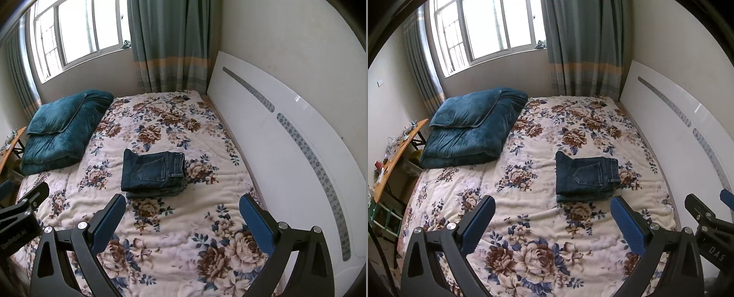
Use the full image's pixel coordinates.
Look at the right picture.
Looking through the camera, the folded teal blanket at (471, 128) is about 83 cm away.
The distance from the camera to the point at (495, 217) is 56 cm.
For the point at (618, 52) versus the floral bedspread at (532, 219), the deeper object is the point at (618, 52).
